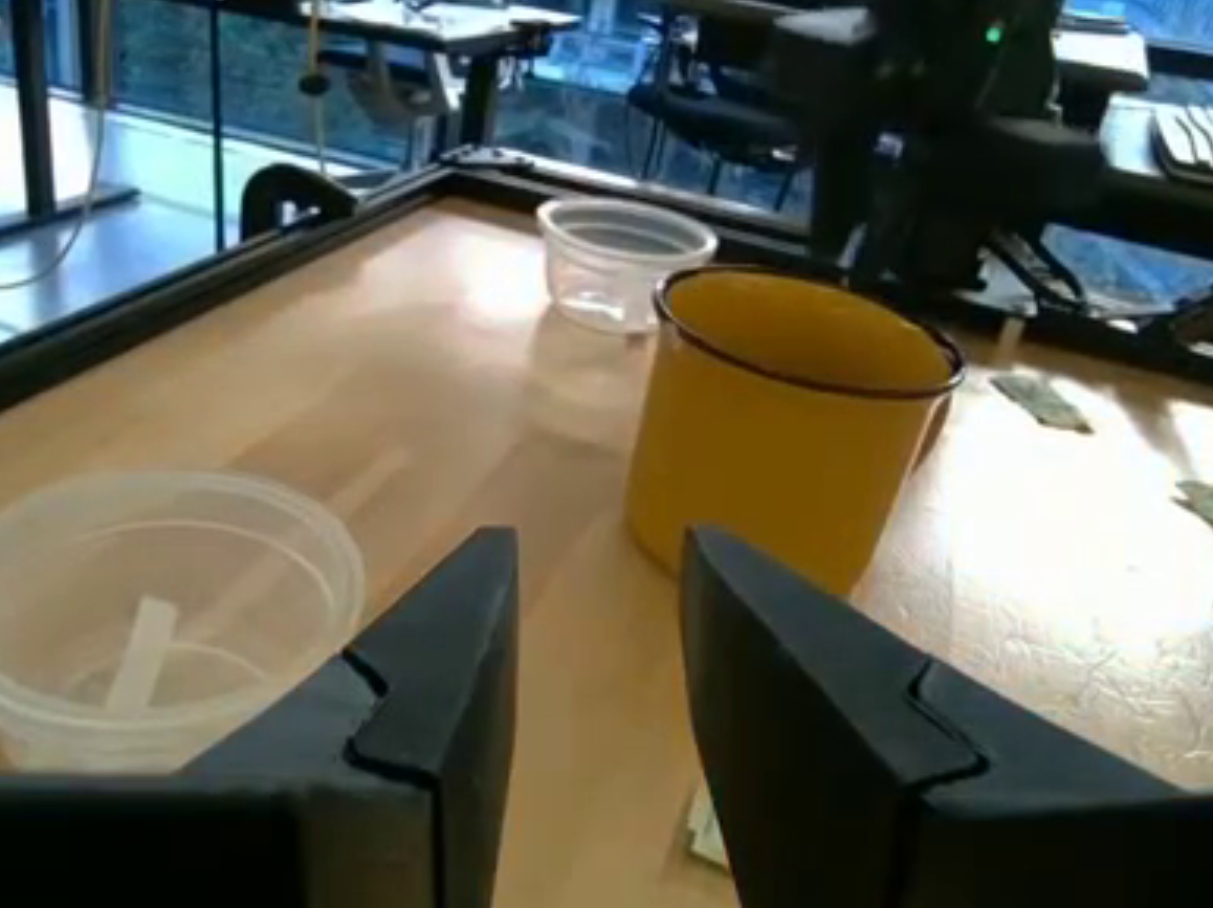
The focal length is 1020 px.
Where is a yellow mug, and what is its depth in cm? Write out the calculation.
Location: (733, 432)
Opposite edges: (645, 408), (918, 449)
Size in the image = √((918 − 645)² + (449 − 408)²) = 276 px
Real size ≈ 9.5 cm
Depth = focal length × real size ÷ size in the image = 1020 × 9.5 ÷ 276 = 35.1 cm
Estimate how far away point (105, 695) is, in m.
0.29
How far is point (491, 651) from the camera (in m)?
0.08
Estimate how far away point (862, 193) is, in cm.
51.5
